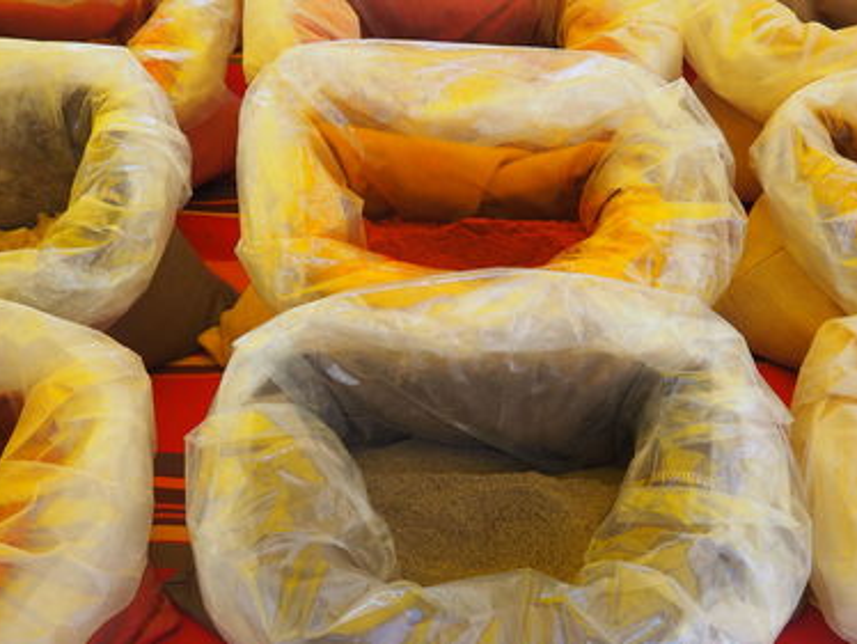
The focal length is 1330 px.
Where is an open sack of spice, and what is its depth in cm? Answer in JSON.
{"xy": [473, 170], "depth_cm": 109.3}
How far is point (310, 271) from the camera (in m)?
0.955
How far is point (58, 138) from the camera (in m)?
1.145
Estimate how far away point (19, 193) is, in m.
1.178
